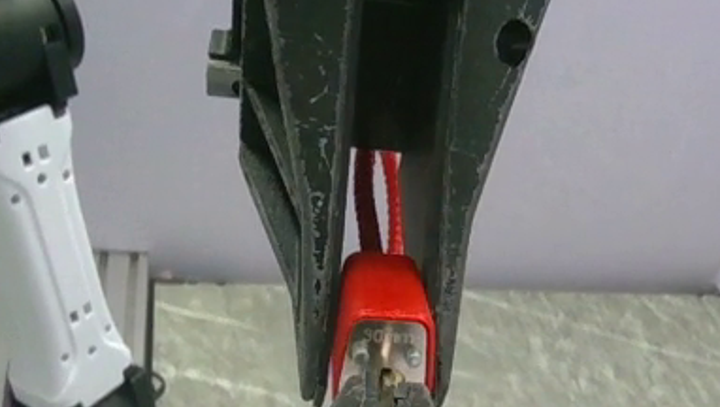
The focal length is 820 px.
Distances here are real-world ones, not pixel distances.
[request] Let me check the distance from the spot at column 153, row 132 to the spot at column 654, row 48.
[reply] about 49.7 cm
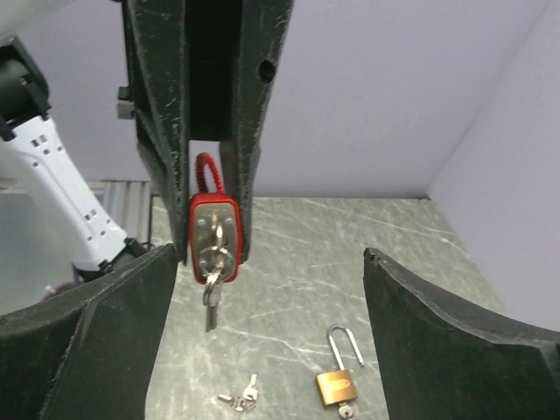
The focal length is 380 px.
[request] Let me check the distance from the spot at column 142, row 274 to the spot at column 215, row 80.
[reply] about 10.5 cm
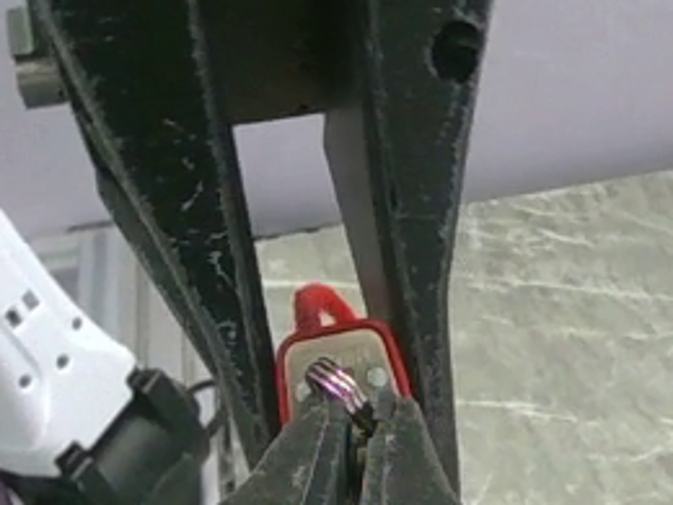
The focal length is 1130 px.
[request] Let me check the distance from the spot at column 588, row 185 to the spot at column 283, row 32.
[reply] about 67.2 cm
